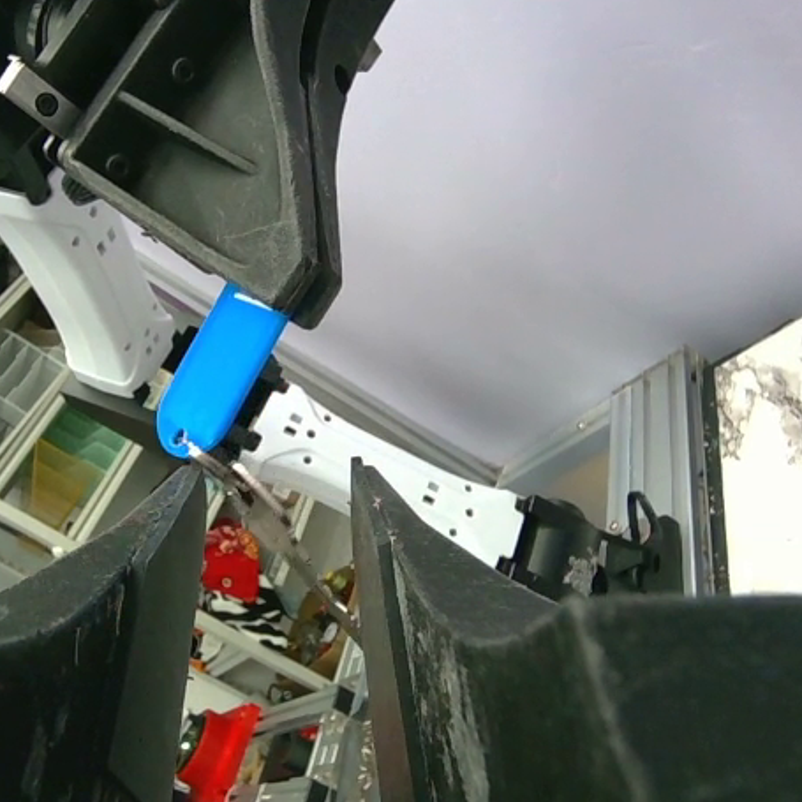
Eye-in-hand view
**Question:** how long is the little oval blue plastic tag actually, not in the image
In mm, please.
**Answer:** Best guess, 37 mm.

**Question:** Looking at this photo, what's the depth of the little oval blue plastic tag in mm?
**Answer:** 146 mm, roughly.

